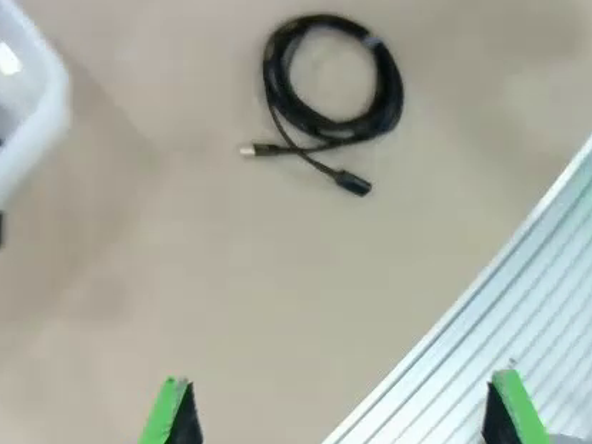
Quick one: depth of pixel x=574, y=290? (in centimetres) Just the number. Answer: 68.0
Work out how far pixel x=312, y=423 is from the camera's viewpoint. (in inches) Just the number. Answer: 18.5
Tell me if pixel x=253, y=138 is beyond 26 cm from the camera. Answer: Yes
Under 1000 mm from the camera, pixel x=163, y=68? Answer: Yes
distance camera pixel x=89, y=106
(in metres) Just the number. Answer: 0.453
